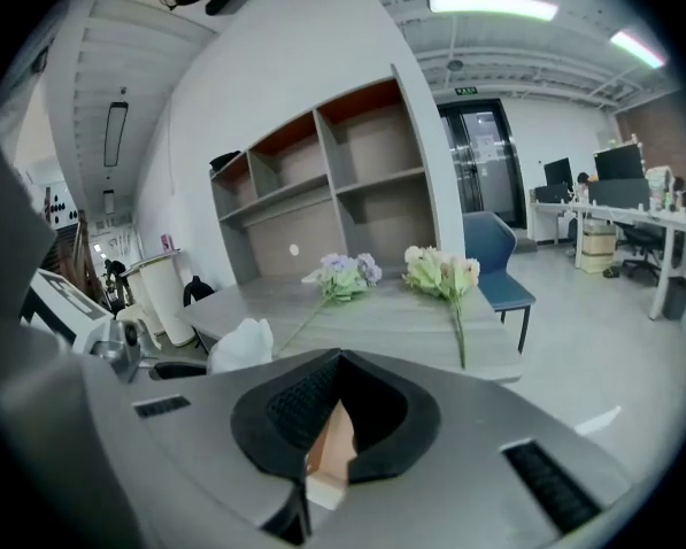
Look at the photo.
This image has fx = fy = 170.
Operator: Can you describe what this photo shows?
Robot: A gripper is in front of a grey wooden desk with open shelves, and artificial-looking flowers with green stems lie on the desktop. To the right is an office area with computer monitors on a white desk and a dark-framed glass door. A partly visible space with more furniture can be seen on the left.
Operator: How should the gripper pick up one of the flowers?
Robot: Close gently around the stem and avoid squeezing the petals.
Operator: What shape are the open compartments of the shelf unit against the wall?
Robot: Roughly rectangular
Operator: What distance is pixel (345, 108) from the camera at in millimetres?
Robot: 408 mm
